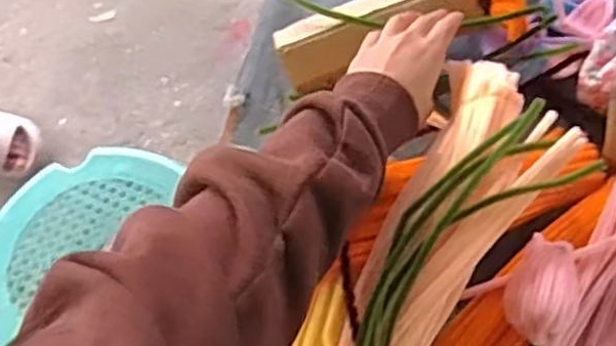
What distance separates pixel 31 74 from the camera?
5.494 feet

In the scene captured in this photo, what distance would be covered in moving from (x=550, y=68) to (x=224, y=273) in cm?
40.2

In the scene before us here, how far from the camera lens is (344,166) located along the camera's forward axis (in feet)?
1.467

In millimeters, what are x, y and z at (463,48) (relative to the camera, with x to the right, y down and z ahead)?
(150, -120, 691)

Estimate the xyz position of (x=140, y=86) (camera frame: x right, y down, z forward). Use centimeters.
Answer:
(-33.8, -18.5, 163.7)

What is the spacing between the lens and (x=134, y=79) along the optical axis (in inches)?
64.64

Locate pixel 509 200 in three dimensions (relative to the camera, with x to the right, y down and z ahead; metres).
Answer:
(0.143, 0.020, 0.508)

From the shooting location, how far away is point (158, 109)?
1630 mm

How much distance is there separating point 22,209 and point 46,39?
2.552 feet

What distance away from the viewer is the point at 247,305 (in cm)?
36.6

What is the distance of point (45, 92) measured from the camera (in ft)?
5.389

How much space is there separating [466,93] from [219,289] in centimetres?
26.9

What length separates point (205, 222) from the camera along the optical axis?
38.6 cm

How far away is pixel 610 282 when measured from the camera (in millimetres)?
537

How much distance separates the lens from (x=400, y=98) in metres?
0.510

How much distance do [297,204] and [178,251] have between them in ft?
0.248
